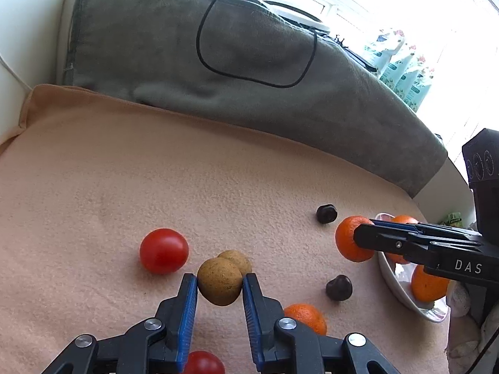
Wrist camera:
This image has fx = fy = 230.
Which way across the photo must the peach cloth at pixel 33,262 be dragged so that it reaches the small round brown fruit at pixel 219,277? Answer right or left. -> right
Is the width of the small round brown fruit at pixel 219,277 over 6 cm? True or false? -> false
Taking the bowl at pixel 392,278 as the fixed target, in which direction, right or left, must the peach cloth at pixel 33,262 travel within the frame? -> right
which direction in depth does the bowl at pixel 392,278 travel to get to the small round brown fruit at pixel 219,277: farther from the camera or closer to it? -> closer
If the robot picked up the peach cloth at pixel 33,262 and set it down at the bowl at pixel 392,278, would the object move farther from the camera or closer to the camera? -> farther
